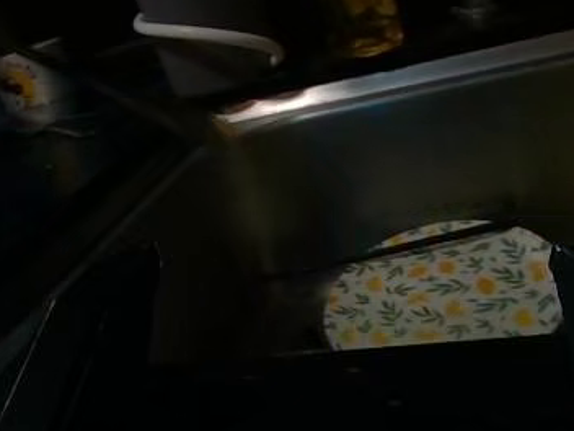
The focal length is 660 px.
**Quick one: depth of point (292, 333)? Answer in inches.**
22.7 in

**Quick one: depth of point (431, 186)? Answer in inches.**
22.6 in

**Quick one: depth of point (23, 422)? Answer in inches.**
2.8 in

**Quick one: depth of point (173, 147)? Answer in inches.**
21.8 in

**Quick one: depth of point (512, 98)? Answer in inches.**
20.3 in

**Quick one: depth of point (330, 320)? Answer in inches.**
21.0 in

